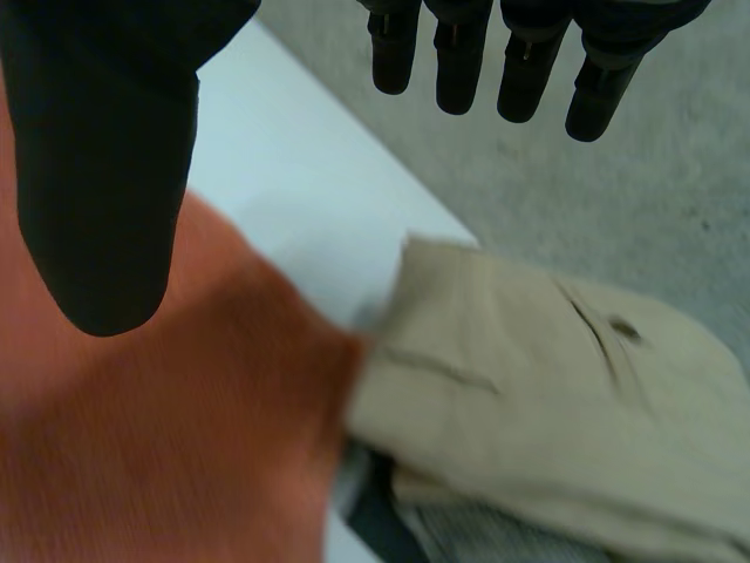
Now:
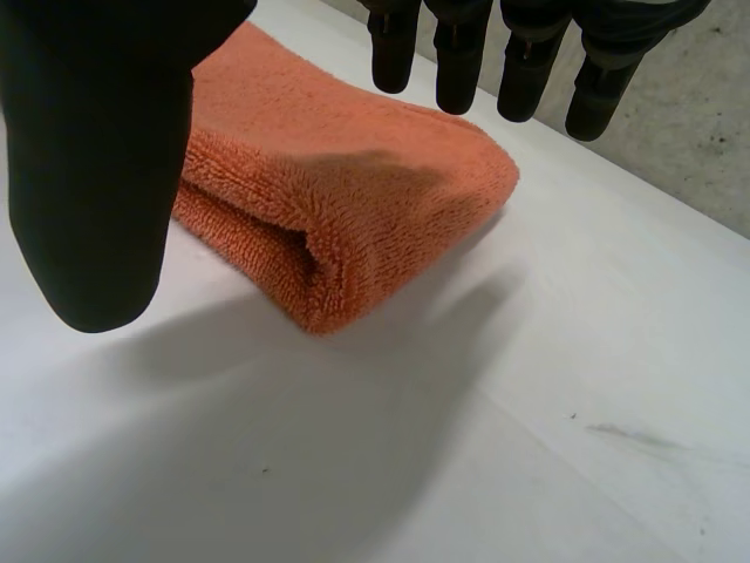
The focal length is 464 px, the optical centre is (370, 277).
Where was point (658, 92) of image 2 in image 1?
out of view
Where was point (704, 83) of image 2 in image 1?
out of view
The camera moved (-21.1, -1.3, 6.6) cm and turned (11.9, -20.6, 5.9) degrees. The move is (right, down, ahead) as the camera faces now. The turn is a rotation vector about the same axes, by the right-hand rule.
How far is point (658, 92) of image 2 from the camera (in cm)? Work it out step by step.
In image 1: out of view, so can't triangulate
Depth ≈ 54.7 cm
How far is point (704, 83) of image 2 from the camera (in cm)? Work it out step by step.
In image 1: out of view, so can't triangulate
Depth ≈ 52.0 cm
